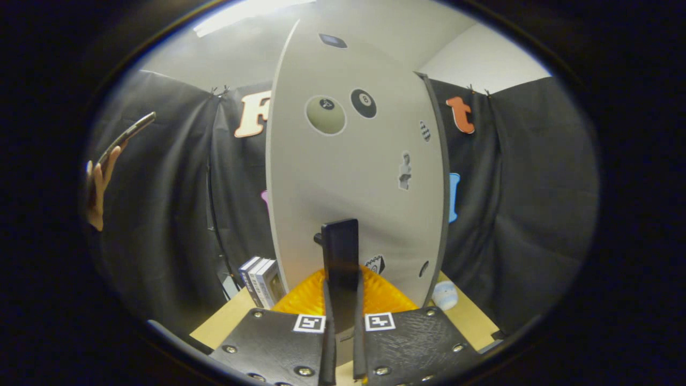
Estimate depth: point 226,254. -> Along the camera's viewing axis, point 226,254 is 34.7 centimeters out.
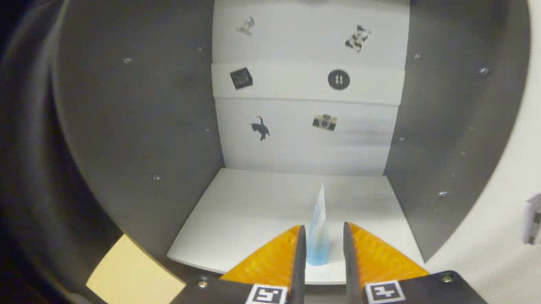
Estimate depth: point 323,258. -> Along the camera's viewing axis, point 323,258 is 25.5 centimeters out.
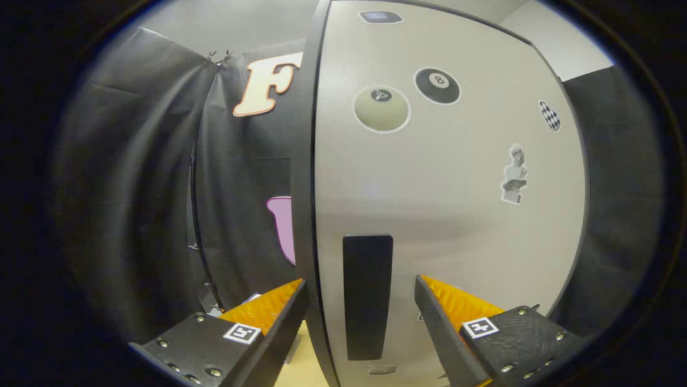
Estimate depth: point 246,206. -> Along the camera's viewing axis, point 246,206 is 27.3 centimeters out.
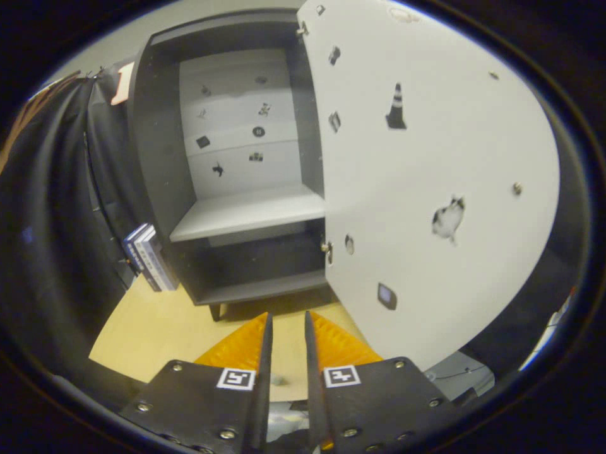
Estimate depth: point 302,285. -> Along the camera's viewing axis, point 302,285 is 48.2 centimeters out.
